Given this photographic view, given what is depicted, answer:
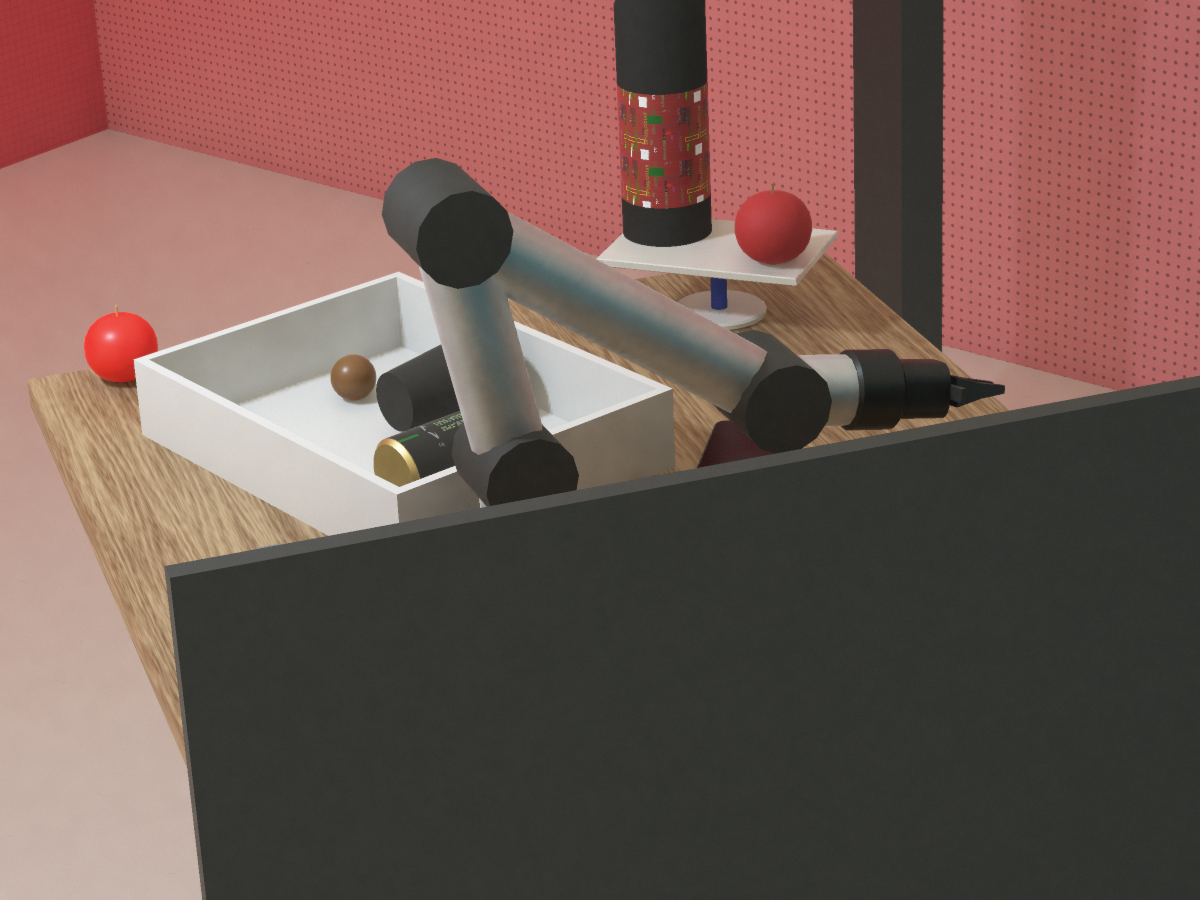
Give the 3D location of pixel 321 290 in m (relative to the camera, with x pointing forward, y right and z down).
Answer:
(5.712, -0.516, -0.296)

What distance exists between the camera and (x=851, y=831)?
2.450 m

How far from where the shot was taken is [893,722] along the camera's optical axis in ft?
7.945

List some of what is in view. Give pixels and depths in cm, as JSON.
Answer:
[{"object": "ball", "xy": [353, 377], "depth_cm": 284.7}]

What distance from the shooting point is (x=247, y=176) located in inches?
248.22

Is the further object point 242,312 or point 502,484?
point 242,312

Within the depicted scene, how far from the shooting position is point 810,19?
208.23 inches

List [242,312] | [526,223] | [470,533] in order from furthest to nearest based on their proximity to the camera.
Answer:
[242,312]
[526,223]
[470,533]

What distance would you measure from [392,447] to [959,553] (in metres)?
0.523

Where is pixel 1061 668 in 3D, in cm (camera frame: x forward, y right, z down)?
(245.4, 36.7, 17.4)

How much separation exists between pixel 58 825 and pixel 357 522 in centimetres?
159.5

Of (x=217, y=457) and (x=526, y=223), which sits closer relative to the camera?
(x=526, y=223)

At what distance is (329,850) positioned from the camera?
7.543ft

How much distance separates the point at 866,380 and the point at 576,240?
330.9cm

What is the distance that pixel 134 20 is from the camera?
6.439 meters

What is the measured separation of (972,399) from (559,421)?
0.410m

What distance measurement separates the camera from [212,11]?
6272 mm

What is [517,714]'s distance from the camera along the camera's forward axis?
2.306m
